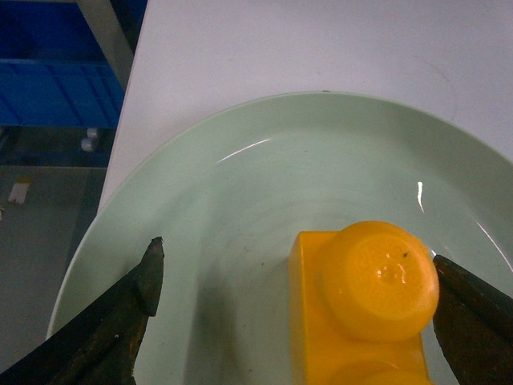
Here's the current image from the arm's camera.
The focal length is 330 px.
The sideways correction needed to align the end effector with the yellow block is 1 centimetre right.
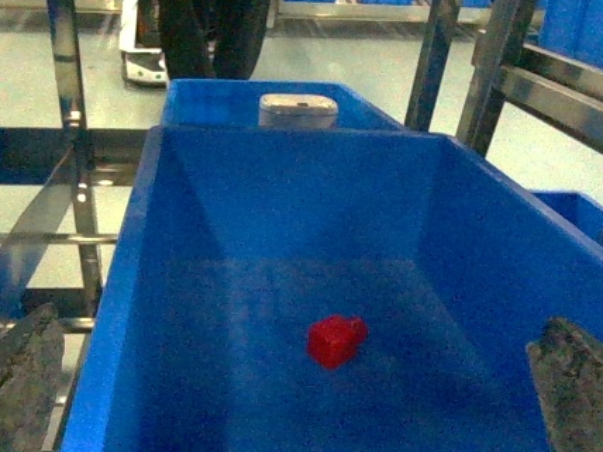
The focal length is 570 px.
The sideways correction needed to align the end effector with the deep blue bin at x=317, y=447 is 5 centimetres right.
